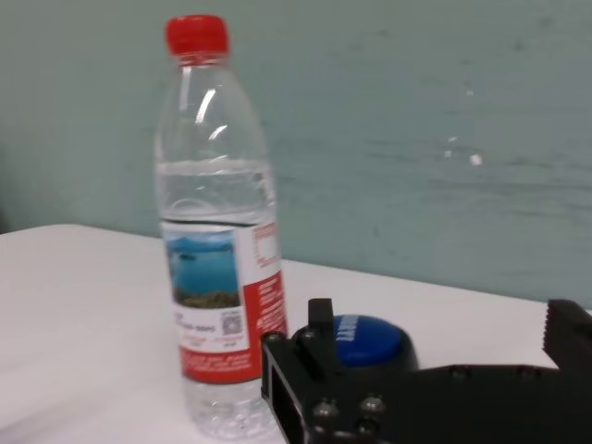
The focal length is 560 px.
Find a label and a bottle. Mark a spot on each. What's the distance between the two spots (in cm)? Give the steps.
Label: at (223, 265), depth ≈ 28.3 cm
Bottle: at (215, 179), depth ≈ 27.8 cm
Gap in the image plane ≈ 4.3 cm
Depth gap = 28.3 − 27.8 = 0.5 cm
Distance = √(gap in the image plane² + depth gap²) = √(4.3² + 0.5²) = 4.3 cm
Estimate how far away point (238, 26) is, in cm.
63.5
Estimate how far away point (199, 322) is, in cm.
29.1
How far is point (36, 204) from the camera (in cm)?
102.0
